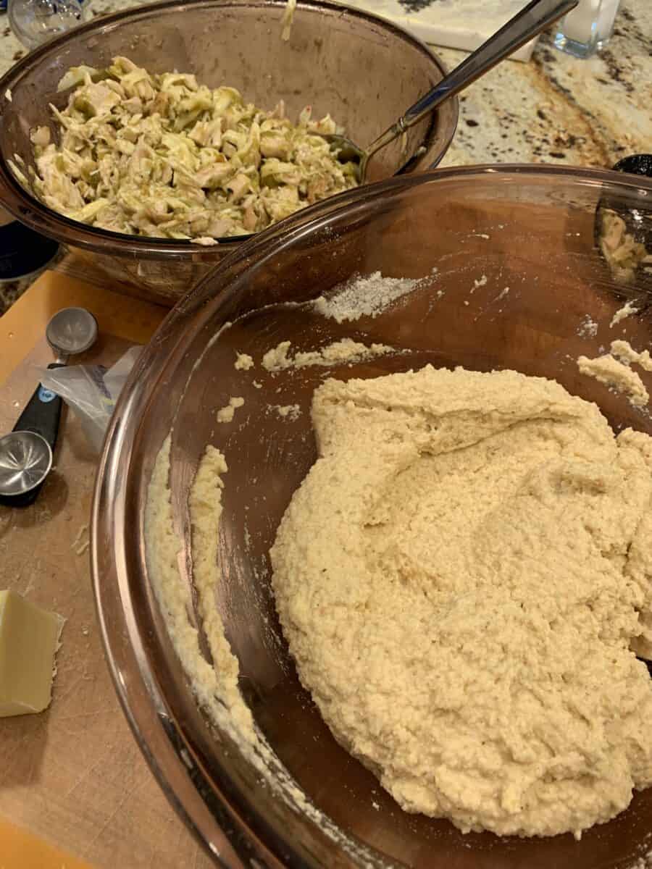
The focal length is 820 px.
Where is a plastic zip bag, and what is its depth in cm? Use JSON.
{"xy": [91, 392], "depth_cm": 43.5}
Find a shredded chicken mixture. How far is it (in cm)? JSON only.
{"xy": [178, 156], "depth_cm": 47.1}
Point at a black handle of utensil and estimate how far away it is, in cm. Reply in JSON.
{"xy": [42, 413], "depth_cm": 44.5}
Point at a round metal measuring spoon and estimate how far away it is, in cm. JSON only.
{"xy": [71, 331], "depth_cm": 47.4}
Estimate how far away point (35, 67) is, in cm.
47.6
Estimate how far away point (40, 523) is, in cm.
42.3
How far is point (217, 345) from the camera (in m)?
0.373
